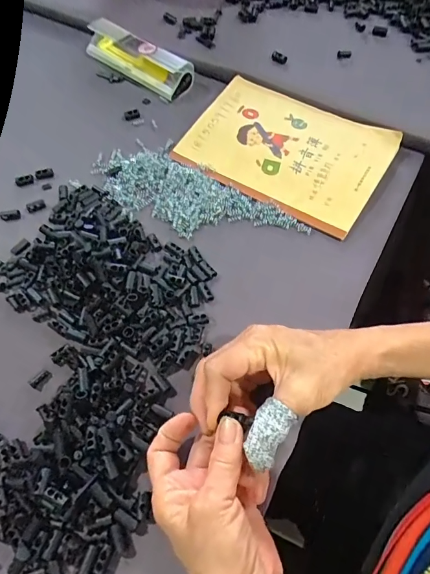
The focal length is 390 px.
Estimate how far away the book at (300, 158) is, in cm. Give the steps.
Edge pixels: (208, 106), (375, 189)
True size ≈ 19.9 cm
Size in the image = √((375 - 208)² + (189 - 106)²) = 186 px
Depth = focal length · true size / size in the image = 390 · 19.9 / 186 = 41.7 cm
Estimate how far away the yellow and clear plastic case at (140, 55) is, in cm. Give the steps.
Edge pixels: (87, 27), (193, 82)
True size ≈ 14.7 cm
Size in the image = √((193 - 87)² + (82 - 27)²) = 119 px
Depth = focal length · true size / size in the image = 390 · 14.7 / 119 = 48.2 cm
